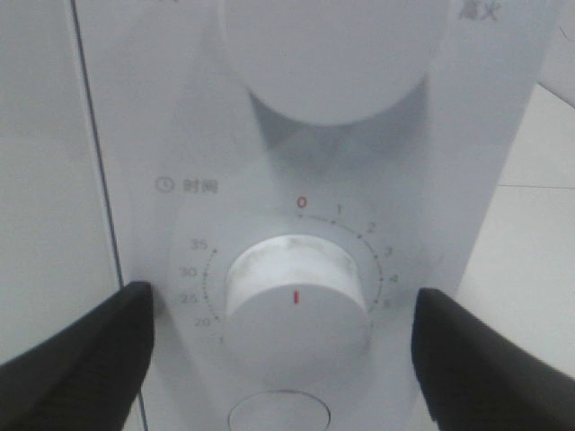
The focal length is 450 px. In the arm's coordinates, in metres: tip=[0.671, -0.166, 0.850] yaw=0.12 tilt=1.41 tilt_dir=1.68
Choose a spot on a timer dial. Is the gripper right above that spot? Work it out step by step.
Timer dial: pixel (296, 297)
Going straight down, the gripper lands at: (306, 350)
Gap right in the picture ≈ -0.006 m
Gap up in the picture ≈ -0.004 m
Picture right, in the arm's axes = (cos(yaw), sin(yaw)) = (cos(0.12), sin(0.12)) = (0.993, 0.120)
Picture up, in the arm's axes = (-sin(yaw), cos(yaw)) = (-0.120, 0.993)
Move = gap right · picture right + gap up · picture up = -0.006 · (0.993, 0.120) + (-0.004) · (-0.120, 0.993) = (-0.005, -0.005) m
Goal = tip + move = (0.671, -0.166) + (-0.005, -0.005) = (0.666, -0.171) m
Distance to move = √((-0.005)² + (-0.005)²) = 0.007 m
Lined up (within 0.02 m)? 0.007 < 0.02, so yes
